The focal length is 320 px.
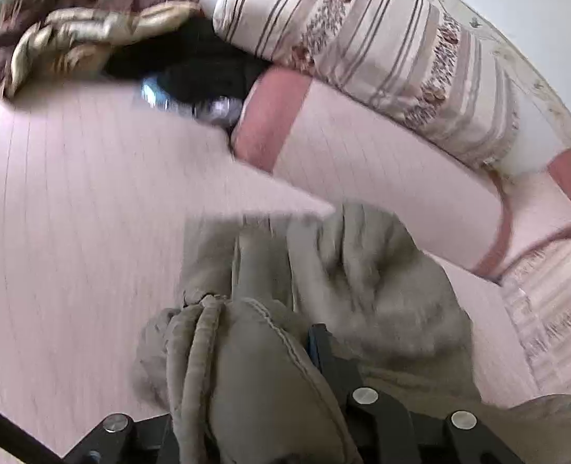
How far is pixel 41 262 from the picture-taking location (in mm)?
285

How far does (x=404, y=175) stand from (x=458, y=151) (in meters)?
0.194

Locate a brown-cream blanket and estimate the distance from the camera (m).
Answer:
[83,33], 0.485 m

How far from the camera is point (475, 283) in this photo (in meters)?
0.761

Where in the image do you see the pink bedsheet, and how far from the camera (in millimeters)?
(30, 226), 306 millimeters

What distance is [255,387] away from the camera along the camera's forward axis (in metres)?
0.071

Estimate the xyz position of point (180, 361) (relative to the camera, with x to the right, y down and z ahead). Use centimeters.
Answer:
(-2.8, 3.4, 7.7)

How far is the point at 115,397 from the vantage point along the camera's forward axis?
0.235m

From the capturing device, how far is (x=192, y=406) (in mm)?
65

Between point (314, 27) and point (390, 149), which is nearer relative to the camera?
point (314, 27)

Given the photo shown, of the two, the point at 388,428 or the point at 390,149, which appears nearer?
the point at 388,428

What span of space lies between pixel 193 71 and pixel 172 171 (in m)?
0.297

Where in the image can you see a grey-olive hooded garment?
(359,278)

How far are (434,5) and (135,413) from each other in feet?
3.374

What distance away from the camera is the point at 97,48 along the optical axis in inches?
20.76

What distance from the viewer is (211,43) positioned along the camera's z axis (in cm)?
65.1

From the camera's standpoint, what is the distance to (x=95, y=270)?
0.318 m

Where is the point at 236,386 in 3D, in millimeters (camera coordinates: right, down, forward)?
(-12, 38, 71)

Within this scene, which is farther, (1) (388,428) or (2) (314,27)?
(2) (314,27)

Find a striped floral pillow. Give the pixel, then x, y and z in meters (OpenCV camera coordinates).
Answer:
(369, 38), at (0.179, -0.420, 0.585)

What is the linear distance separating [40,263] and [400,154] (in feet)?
2.313
